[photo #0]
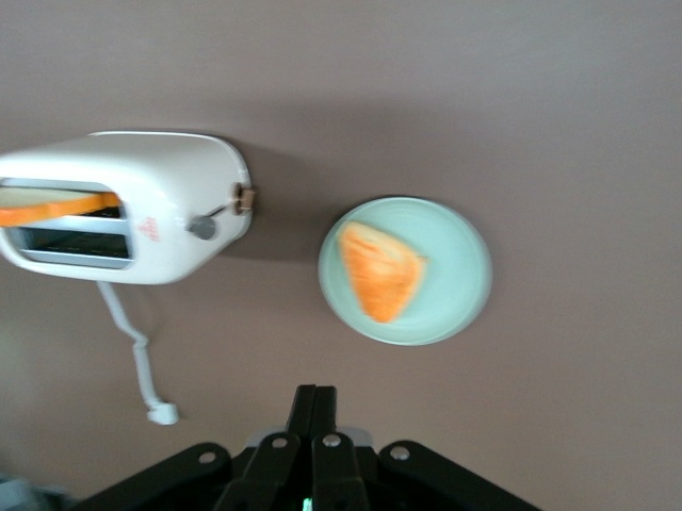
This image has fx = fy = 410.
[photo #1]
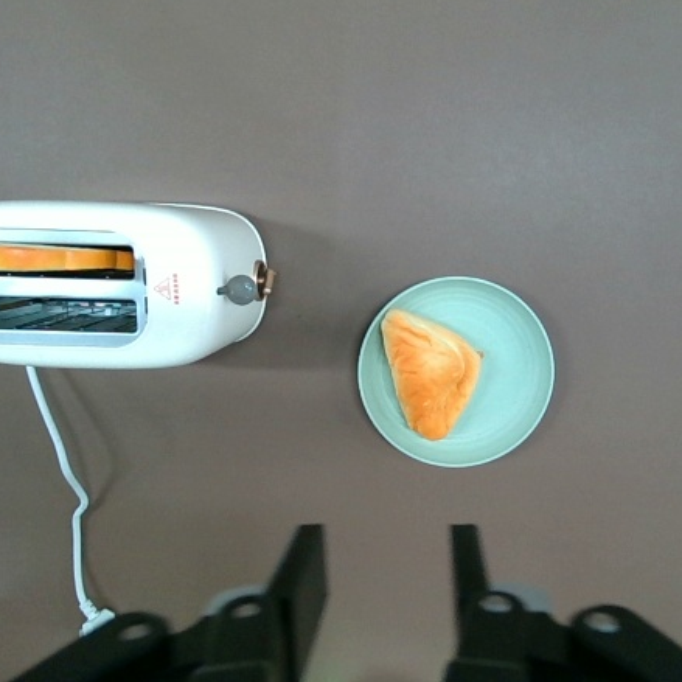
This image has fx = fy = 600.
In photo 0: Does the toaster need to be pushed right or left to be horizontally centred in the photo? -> right
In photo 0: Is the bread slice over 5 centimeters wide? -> yes
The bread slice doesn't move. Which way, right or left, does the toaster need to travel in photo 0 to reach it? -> right
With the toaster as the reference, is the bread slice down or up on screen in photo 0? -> down
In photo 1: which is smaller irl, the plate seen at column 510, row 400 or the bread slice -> bread slice
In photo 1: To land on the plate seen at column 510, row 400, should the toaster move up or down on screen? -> down
